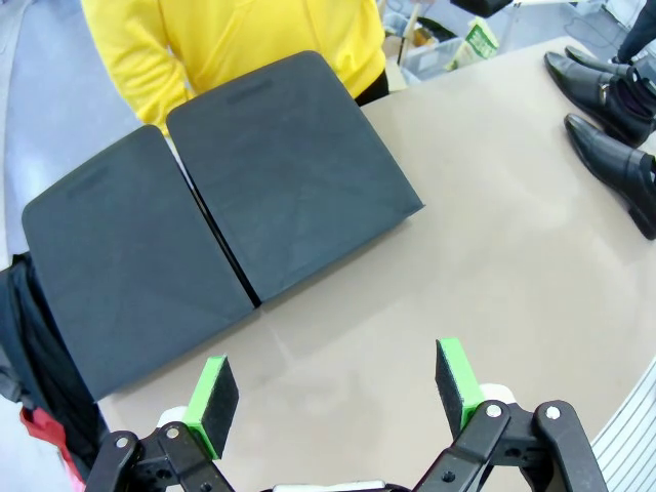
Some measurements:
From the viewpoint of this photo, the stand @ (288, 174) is 403 millimeters away.
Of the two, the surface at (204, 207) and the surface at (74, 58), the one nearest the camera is the surface at (204, 207).
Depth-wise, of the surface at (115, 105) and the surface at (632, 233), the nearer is the surface at (632, 233).
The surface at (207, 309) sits 367 millimeters from the camera.
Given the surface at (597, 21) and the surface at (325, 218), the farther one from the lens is the surface at (597, 21).
